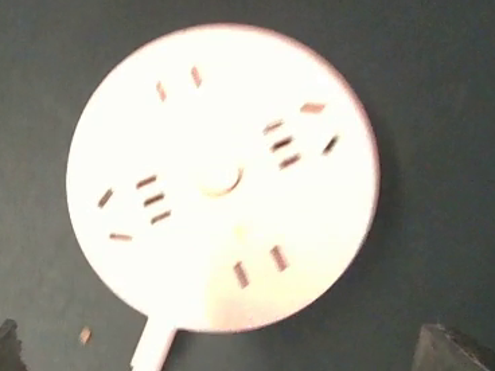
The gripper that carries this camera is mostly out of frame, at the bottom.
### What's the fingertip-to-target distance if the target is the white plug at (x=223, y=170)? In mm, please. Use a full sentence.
The separation between the fingertips and the white plug at (x=223, y=170) measures 82 millimetres.

